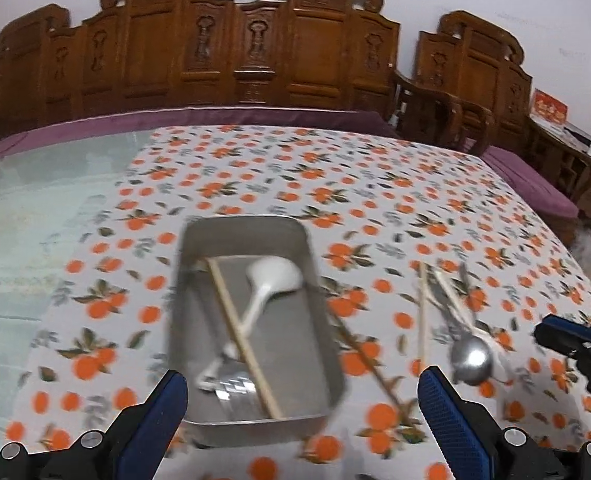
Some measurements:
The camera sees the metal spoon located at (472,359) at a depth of 25.7 centimeters.
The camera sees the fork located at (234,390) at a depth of 22.1 centimeters.
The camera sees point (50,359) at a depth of 22.3 centimeters.
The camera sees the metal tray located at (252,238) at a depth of 33.9 centimeters.
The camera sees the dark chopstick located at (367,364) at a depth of 26.5 centimeters.
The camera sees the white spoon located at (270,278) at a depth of 30.8 centimeters.
